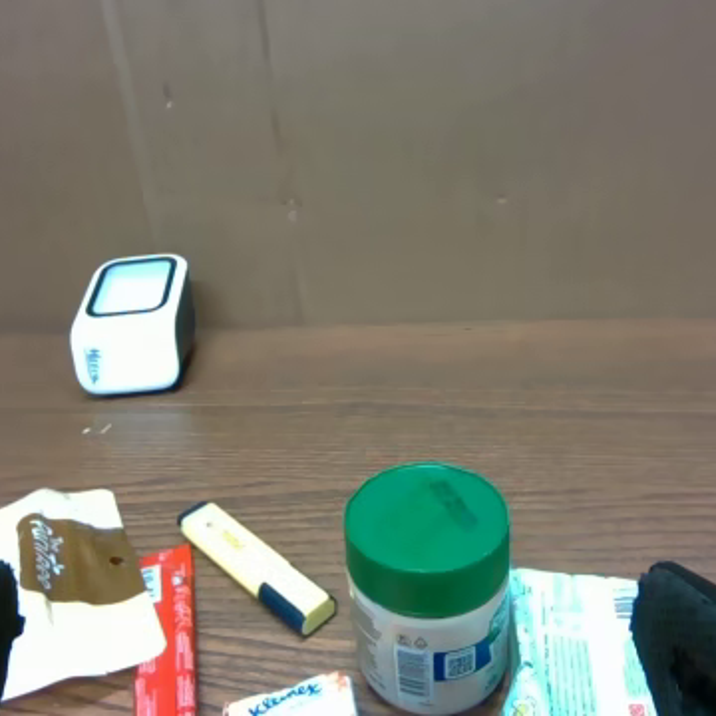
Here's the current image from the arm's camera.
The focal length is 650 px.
### wrist cam says up or down from the gripper's centerline for the brown-and-cream snack packet @ (92,629)? Format: JSON
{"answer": "down"}

### Looking at this frame, how far are the fingertips from the jar @ (424,518), in m? Format: JSON
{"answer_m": 0.163}

### which way to nudge the arm for the brown-and-cream snack packet @ (92,629), left or right
Format: JSON
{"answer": "left"}

### Suppose you drive the end effector forward by 0.3 m. Would you still come up short of the brown-and-cream snack packet @ (92,629)? Format: JSON
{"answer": false}

